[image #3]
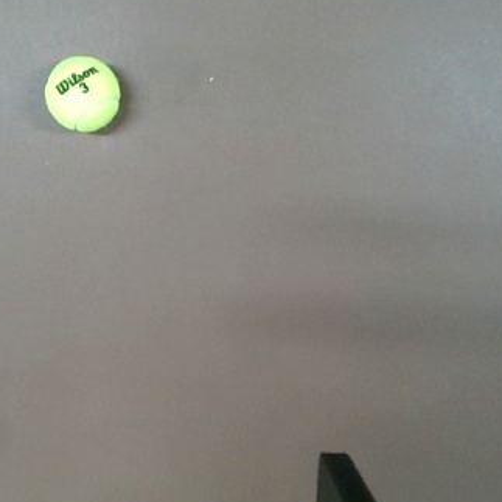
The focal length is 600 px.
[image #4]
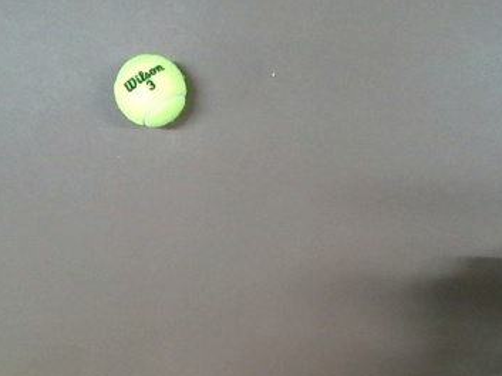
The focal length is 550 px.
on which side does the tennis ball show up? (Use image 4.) left
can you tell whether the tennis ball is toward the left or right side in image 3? left
